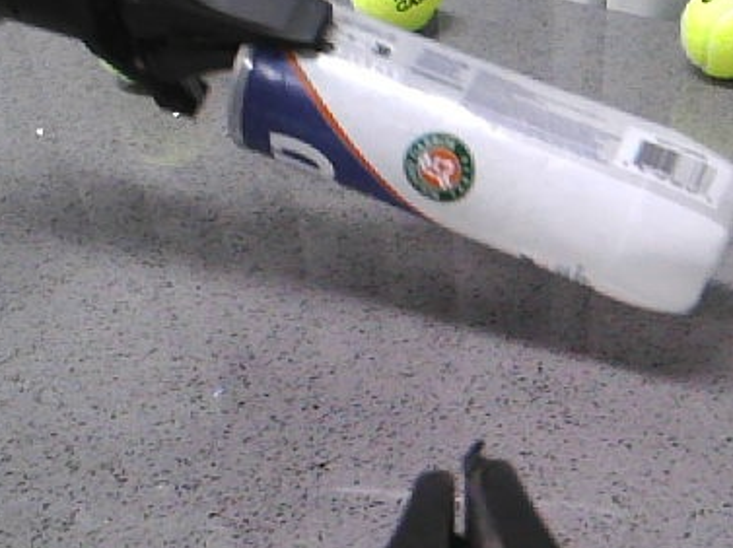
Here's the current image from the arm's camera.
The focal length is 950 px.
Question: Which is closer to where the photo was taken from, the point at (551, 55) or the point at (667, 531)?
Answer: point at (667, 531)

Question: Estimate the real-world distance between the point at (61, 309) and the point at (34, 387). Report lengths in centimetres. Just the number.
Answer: 5.5

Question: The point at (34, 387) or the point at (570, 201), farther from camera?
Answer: point at (34, 387)

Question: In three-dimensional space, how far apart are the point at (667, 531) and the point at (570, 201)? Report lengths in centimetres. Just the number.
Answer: 12.9

